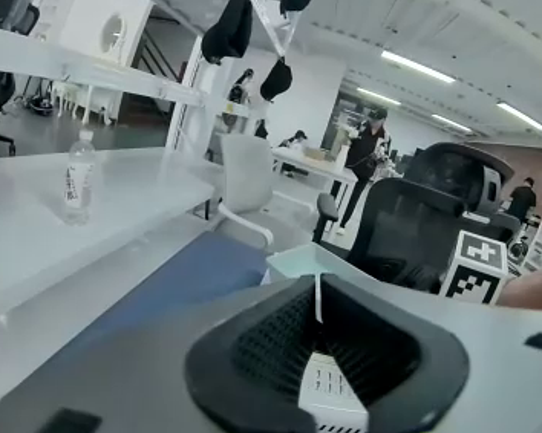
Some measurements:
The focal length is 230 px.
(1) How far into the scene is pixel (398, 110), counting from the camera in centimetres? Round it.
Solution: approximately 369cm
(2) How far into the scene is pixel (123, 127), counting from the camera in centimetres? Round it.
Solution: approximately 307cm
(3) How far into the scene is pixel (469, 63), counting from the camera in centimetres? Round it.
Solution: approximately 209cm
(4) How far into the scene is pixel (464, 129), counting from the camera in centimetres? Round it.
Solution: approximately 330cm
